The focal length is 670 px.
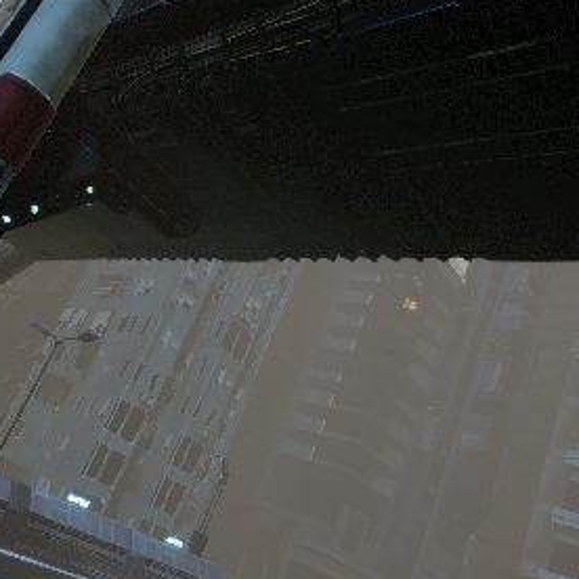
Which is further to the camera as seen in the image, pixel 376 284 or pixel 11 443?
pixel 376 284

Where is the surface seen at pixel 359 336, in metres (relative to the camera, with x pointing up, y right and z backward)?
(-4.88, 7.02, -70.15)

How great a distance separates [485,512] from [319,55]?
70.2m

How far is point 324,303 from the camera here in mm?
73684

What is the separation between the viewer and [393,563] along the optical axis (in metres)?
64.9

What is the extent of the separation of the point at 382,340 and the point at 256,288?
21336 mm

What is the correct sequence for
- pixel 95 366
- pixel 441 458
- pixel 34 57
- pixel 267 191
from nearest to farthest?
pixel 34 57, pixel 267 191, pixel 95 366, pixel 441 458

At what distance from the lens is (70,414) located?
144ft

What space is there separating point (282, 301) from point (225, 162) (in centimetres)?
4522

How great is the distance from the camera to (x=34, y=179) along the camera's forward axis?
382 inches

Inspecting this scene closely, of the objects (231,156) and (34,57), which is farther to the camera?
(231,156)

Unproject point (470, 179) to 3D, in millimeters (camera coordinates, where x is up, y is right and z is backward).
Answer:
(1405, 2279, -8763)

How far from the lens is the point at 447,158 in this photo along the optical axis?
28.1 feet

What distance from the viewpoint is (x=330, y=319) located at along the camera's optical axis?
7321 centimetres

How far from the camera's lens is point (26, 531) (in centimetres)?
2331

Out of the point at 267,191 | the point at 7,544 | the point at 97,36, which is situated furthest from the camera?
the point at 7,544

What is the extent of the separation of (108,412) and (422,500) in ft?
123

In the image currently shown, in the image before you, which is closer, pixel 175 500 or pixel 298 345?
pixel 175 500

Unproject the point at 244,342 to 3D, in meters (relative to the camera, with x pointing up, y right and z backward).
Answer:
(-4.04, -3.57, -50.59)

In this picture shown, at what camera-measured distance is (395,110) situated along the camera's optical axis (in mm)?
8110

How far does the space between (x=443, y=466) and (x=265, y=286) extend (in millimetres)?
31205

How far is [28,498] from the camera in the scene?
2377cm

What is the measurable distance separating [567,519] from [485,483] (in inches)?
310
